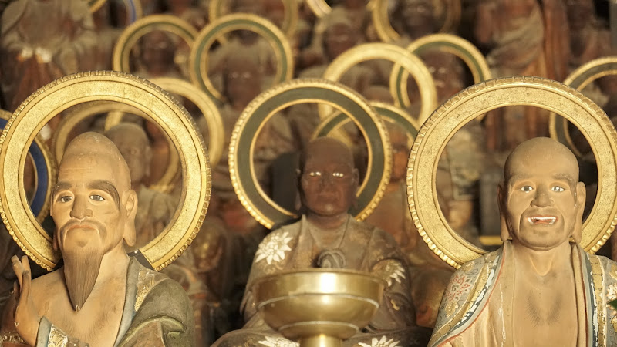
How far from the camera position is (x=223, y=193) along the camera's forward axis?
9852mm

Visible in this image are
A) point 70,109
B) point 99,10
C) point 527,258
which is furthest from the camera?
point 99,10

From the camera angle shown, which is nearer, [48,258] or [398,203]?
[48,258]

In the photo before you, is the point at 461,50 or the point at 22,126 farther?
the point at 461,50

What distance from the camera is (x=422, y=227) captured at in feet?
23.7

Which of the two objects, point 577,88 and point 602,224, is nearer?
point 602,224

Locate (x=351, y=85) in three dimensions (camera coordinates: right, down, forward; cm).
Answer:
(33, -67, 1073)

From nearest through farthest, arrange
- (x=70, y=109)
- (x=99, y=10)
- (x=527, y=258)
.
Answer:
1. (x=527, y=258)
2. (x=70, y=109)
3. (x=99, y=10)

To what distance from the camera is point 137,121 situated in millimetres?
10273

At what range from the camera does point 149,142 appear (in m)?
9.70

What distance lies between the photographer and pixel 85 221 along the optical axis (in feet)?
22.5

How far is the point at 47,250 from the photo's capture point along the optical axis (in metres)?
7.27

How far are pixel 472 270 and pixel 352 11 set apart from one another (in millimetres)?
4714

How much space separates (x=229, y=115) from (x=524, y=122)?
212cm

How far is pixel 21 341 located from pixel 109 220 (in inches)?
32.4

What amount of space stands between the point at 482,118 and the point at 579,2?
118 cm

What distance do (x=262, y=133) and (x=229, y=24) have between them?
34.3 inches

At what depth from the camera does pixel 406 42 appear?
10.8 m

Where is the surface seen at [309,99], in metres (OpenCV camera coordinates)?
(0.01, -0.44, 8.52)

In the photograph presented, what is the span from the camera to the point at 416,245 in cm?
934

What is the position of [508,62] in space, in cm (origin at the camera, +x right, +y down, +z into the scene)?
(146, -81, 1027)

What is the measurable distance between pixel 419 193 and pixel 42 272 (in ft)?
7.53

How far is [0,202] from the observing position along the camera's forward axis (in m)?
7.29
